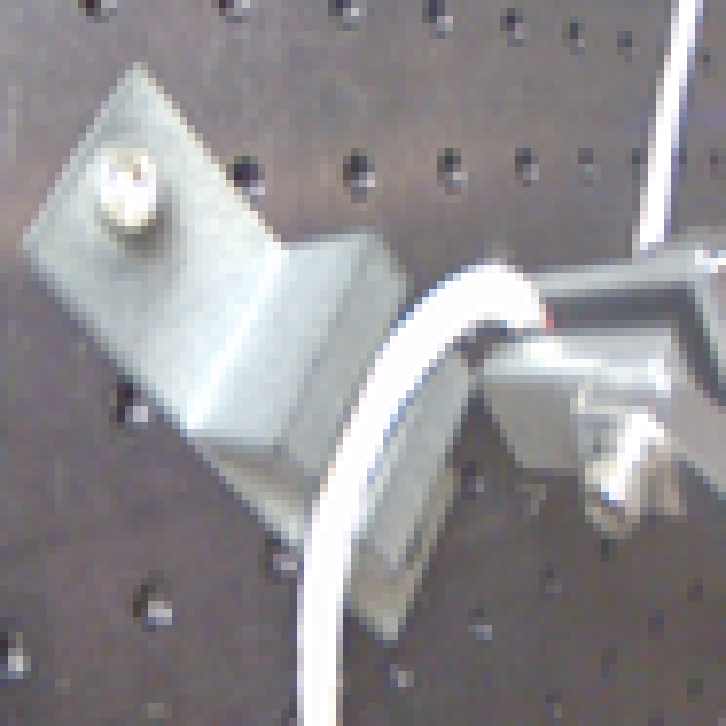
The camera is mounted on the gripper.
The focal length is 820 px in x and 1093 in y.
The camera is separated from the spot at column 284, row 339 by 11.9 centimetres.
The clip @ column 253, row 323 has a depth from the camera of 13.0 centimetres.
Of the spot at column 105, row 620 and the spot at column 542, row 89, the more remote from the camera is the spot at column 542, row 89.
